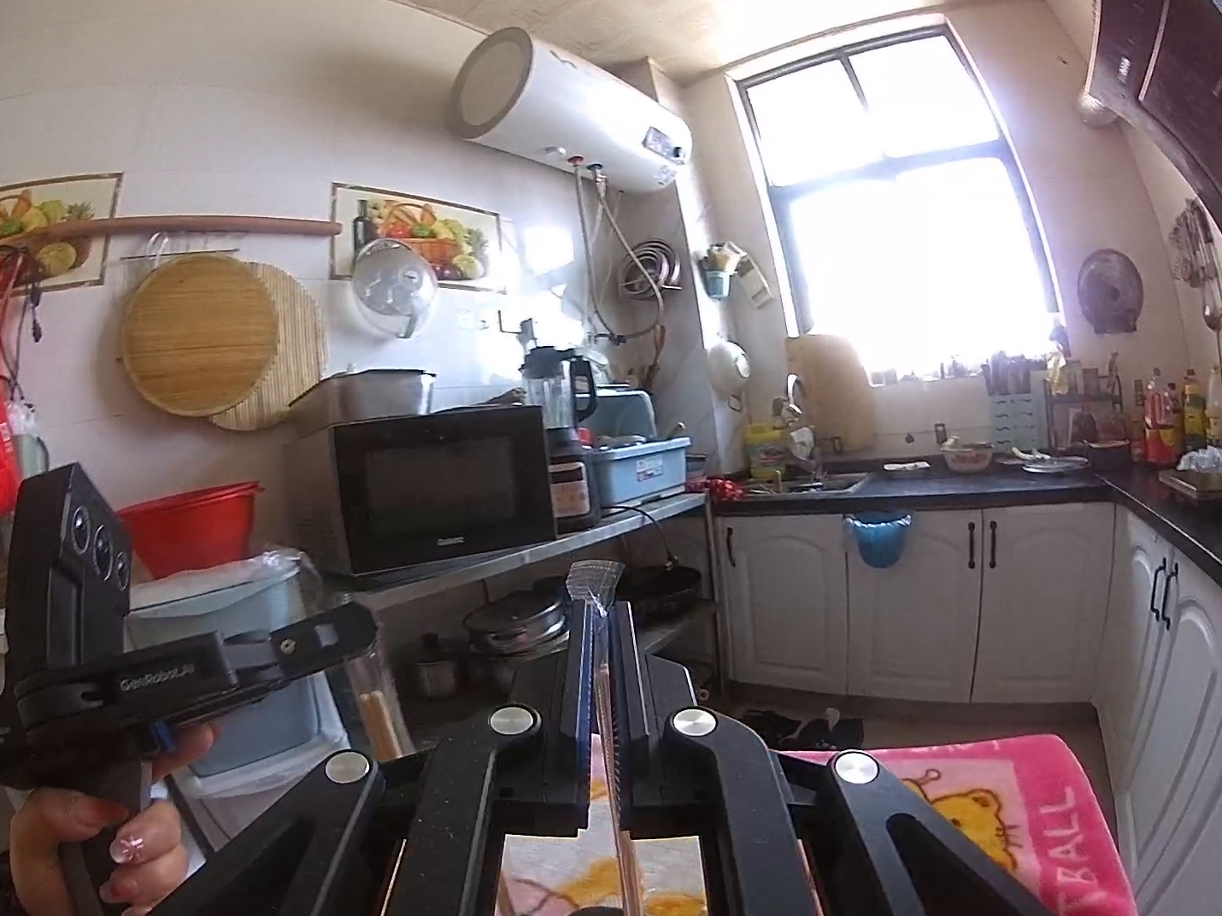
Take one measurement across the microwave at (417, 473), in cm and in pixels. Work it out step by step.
Physical size ~ 25.2 cm
Edges: (407, 415), (432, 560)
Size in the image = sqrt((432 - 407)**2 + (560 - 415)**2) = 147 px
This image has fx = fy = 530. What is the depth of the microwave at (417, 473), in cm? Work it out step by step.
Distance from the camera = focal length * physical size / size in the image = 530 * 25.2 / 147 = 90.9 cm
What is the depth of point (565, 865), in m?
0.428
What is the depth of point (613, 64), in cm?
178.9
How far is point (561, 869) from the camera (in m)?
0.421
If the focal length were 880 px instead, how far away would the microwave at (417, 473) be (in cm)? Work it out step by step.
Distance from the camera = focal length * physical size / size in the image = 880 * 25.2 / 147 = 150.9 cm
